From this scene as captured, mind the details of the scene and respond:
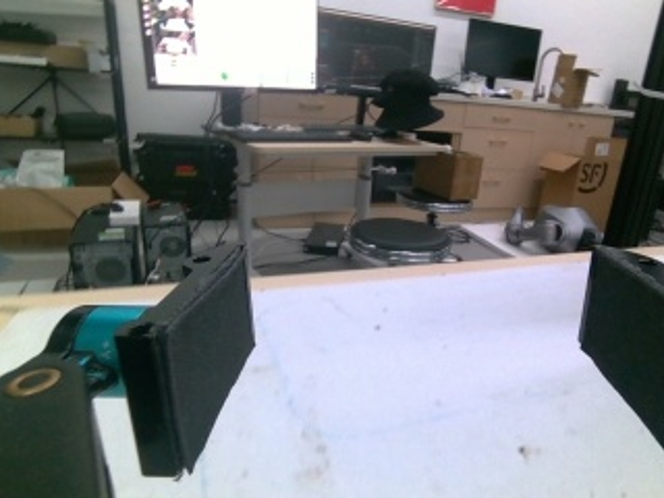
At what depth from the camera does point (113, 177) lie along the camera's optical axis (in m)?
2.585

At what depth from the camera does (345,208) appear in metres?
2.155

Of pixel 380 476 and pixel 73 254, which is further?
pixel 73 254

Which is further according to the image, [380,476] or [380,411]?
[380,411]

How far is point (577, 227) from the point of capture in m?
2.272

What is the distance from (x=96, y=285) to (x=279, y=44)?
1.031 m

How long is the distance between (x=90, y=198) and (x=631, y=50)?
4.161 metres

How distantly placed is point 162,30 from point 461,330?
1.513 m

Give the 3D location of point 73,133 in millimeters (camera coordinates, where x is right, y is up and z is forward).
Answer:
(-1410, 635, 2608)

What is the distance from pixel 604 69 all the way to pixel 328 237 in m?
2.928

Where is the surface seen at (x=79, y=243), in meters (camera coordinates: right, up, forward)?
(-0.729, 0.015, 1.382)

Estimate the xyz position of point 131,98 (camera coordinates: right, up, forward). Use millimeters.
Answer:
(-1201, 912, 2841)

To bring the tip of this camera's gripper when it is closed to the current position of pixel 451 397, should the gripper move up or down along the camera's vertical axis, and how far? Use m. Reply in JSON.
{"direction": "down", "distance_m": 0.090}

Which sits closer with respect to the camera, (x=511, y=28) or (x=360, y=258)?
(x=360, y=258)

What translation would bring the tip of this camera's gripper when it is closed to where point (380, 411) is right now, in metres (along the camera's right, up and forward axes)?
(0.010, -0.093, 0.164)

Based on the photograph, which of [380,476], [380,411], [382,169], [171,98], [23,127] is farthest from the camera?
[171,98]

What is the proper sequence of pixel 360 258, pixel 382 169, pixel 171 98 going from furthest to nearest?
pixel 171 98, pixel 382 169, pixel 360 258

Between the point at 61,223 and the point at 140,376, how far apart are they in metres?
2.489

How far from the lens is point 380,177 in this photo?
2.429 metres

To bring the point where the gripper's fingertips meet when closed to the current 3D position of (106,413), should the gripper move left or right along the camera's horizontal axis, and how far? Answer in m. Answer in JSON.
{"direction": "left", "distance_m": 0.149}

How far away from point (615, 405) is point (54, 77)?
10.672ft

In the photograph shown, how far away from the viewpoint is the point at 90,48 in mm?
2553

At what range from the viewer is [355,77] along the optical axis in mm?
1910

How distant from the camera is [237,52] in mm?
1620

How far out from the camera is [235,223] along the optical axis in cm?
275.5

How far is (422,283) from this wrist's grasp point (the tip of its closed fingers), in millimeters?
364

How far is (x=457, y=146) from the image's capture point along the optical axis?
114.01 inches
